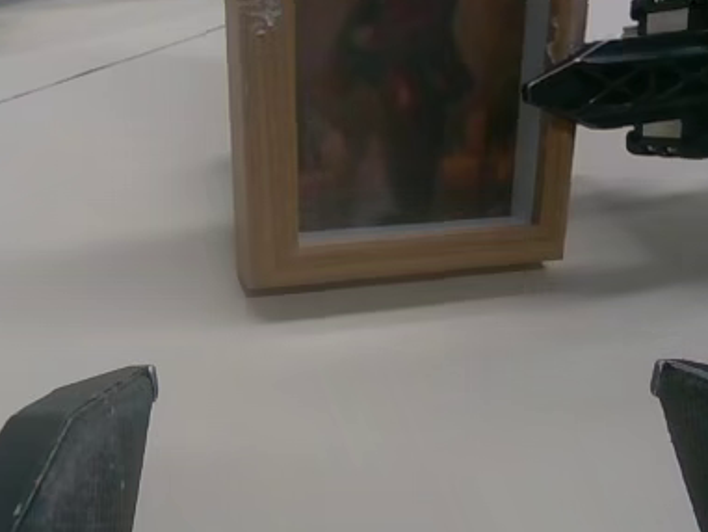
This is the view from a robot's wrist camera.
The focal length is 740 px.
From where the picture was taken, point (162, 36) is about 41.7 centimeters away.
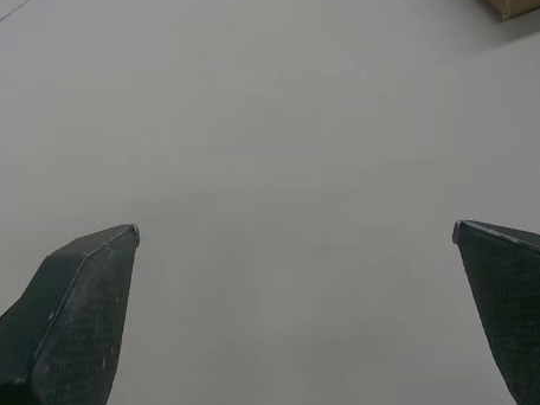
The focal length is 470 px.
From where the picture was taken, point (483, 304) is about 9.2 centimeters away.
